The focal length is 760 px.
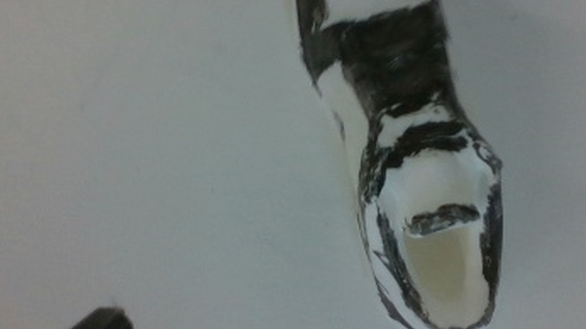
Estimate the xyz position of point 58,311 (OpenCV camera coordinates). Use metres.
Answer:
(-0.093, 0.058, 0.308)

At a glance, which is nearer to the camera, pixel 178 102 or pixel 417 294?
pixel 417 294

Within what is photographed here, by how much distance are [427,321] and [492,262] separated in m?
0.028

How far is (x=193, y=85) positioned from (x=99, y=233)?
0.070 metres

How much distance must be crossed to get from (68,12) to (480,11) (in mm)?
163

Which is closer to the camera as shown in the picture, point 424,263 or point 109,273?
point 424,263

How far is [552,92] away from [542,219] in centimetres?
5.3

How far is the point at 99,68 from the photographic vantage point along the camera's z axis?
0.303m

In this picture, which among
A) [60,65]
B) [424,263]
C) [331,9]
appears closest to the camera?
[424,263]

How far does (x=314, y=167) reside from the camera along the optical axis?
1.018 feet

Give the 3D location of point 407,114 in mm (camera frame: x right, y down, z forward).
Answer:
(37, -16, 249)

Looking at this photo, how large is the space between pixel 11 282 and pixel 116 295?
0.134 ft

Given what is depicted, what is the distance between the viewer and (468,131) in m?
0.247

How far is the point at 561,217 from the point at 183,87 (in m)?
0.165

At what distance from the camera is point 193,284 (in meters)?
0.311

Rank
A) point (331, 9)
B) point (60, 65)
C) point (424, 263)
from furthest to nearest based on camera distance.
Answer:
point (60, 65)
point (331, 9)
point (424, 263)

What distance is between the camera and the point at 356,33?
0.857 ft

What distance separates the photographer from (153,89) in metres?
0.305

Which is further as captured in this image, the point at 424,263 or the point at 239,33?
the point at 239,33

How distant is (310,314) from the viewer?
314 millimetres

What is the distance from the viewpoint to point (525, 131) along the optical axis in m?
0.313

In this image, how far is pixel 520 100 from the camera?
0.312 meters

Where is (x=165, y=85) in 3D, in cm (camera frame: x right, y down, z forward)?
(-5.1, -3.1, 30.5)
